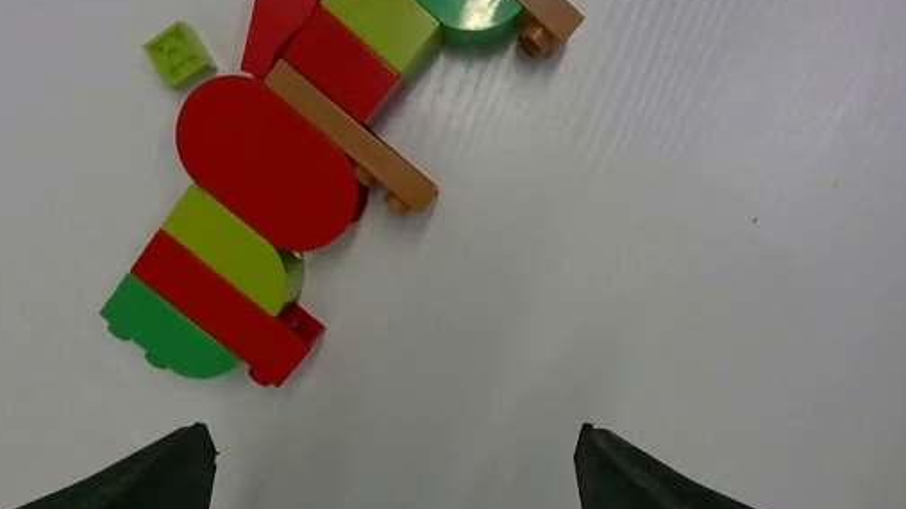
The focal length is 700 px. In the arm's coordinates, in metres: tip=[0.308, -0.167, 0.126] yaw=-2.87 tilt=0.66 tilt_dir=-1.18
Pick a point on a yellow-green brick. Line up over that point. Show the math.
Yellow-green brick: at (367, 0)
Going straight down, the gripper lands at: (434, 339)
Offset right in the picture ≈ -0.016 m
Offset up in the picture ≈ 0.109 m
Picture right, in the arm's axes = (cos(yaw), sin(yaw)) = (cos(-2.87), sin(-2.87)) = (-0.963, -0.268)
Picture up, in the arm's axes = (-sin(yaw), cos(yaw)) = (0.268, -0.963)
Move = offset right * picture right + offset up * picture up = -0.016 * (-0.963, -0.268) + 0.109 * (0.268, -0.963) = (0.045, -0.101) m
New position = tip + move = (0.308, -0.167) + (0.045, -0.101) = (0.353, -0.268) m
Distance to move = sqrt(0.045^2 + (-0.101)^2) = 0.111 m
Already lined up (within 0.02 m)? 0.111 >= 0.02, so no
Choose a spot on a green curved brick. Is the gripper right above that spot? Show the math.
Green curved brick: at (140, 318)
Going straight down, the gripper lands at: (434, 339)
Offset right in the picture ≈ -0.097 m
Offset up in the picture ≈ 0.013 m
Picture right, in the arm's axes = (cos(yaw), sin(yaw)) = (cos(-2.87), sin(-2.87)) = (-0.963, -0.268)
Picture up, in the arm's axes = (-sin(yaw), cos(yaw)) = (0.268, -0.963)
Move = offset right * picture right + offset up * picture up = -0.097 * (-0.963, -0.268) + 0.013 * (0.268, -0.963) = (0.097, 0.013) m
New position = tip + move = (0.308, -0.167) + (0.097, 0.013) = (0.405, -0.154) m
Distance to move = sqrt(0.097^2 + 0.013^2) = 0.098 m
Lined up (within 0.02 m)? 0.098 >= 0.02, so no
